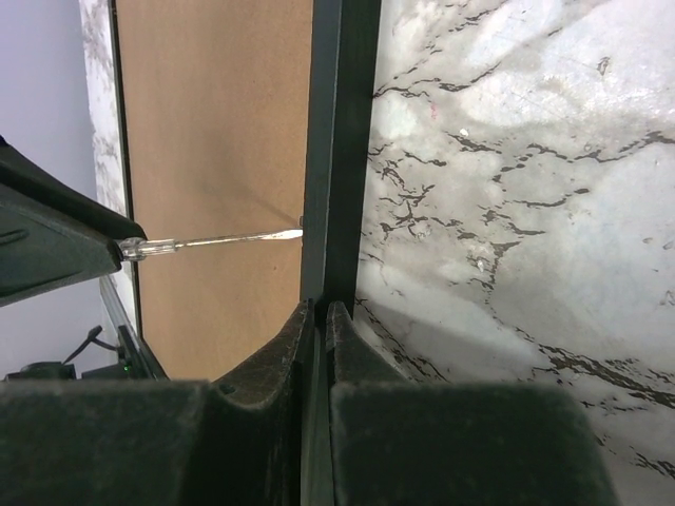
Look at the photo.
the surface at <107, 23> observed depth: 428 mm.
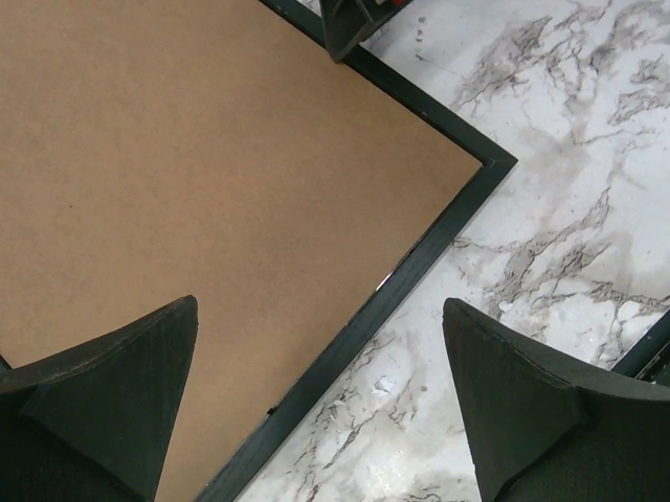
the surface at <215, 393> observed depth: 260 mm.
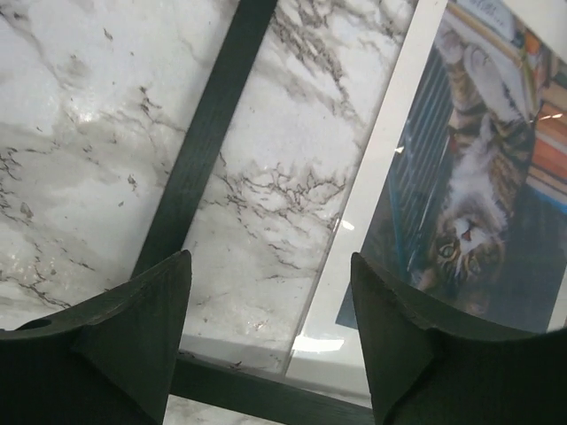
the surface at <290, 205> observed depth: 240 mm.
